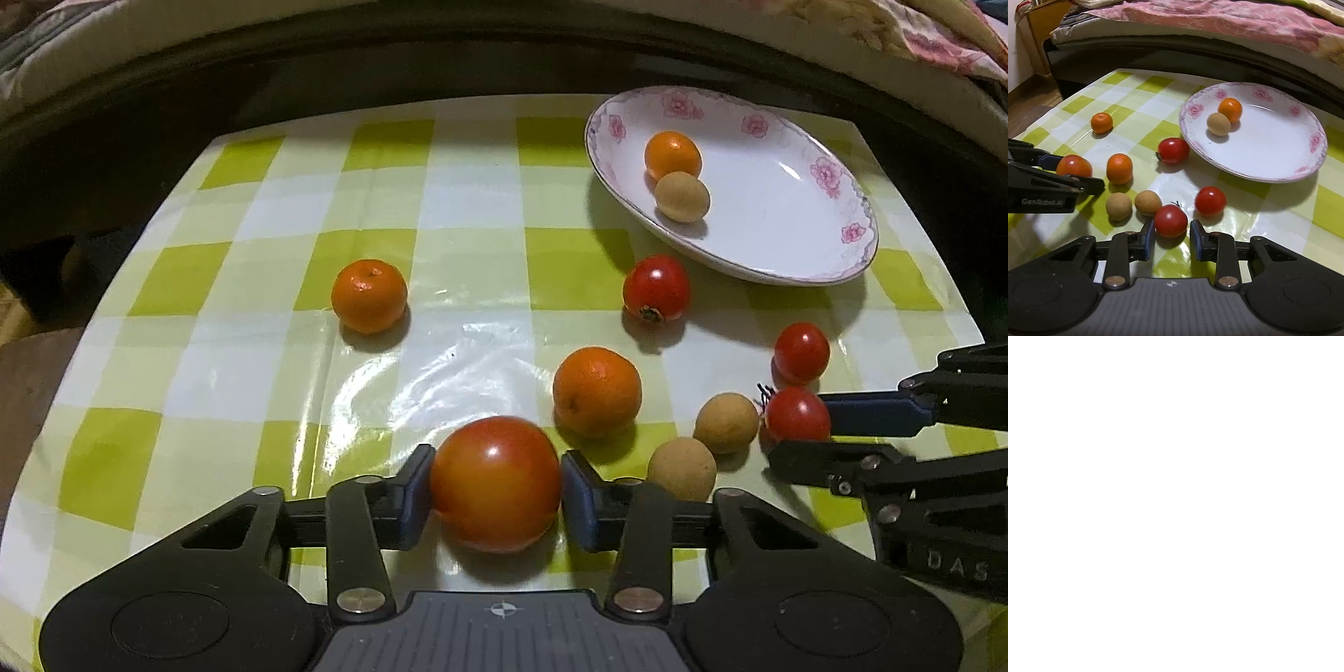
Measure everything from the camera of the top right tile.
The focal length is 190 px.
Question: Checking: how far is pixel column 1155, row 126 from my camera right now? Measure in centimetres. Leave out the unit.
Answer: 27

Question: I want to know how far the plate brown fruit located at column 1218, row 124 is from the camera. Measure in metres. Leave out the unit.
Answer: 0.22

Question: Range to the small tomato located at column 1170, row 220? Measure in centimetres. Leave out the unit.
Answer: 14

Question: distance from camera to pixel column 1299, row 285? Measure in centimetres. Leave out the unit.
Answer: 5

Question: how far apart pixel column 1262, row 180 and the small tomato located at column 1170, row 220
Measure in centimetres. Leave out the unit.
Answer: 9

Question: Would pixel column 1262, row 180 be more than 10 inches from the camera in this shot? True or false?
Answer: False.

